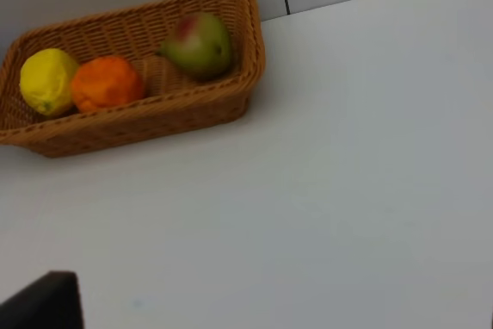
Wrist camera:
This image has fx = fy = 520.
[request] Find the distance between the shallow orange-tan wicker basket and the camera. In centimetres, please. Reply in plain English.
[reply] I'd say 49.4 centimeters.
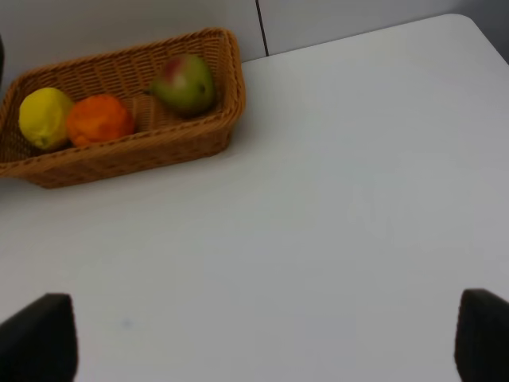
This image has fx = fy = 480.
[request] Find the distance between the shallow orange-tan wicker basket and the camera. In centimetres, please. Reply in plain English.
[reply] I'd say 49.4 centimeters.
